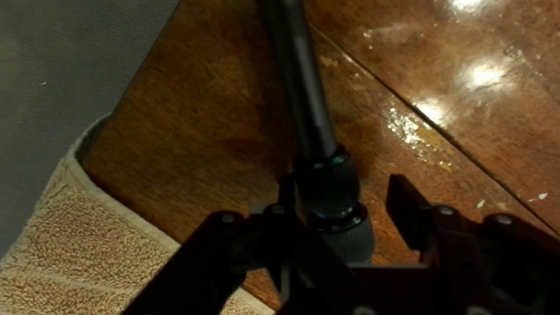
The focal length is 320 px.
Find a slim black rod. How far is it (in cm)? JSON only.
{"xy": [278, 26], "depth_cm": 13.6}
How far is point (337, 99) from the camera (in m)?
0.165
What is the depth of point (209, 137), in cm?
16.6
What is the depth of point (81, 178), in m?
0.165
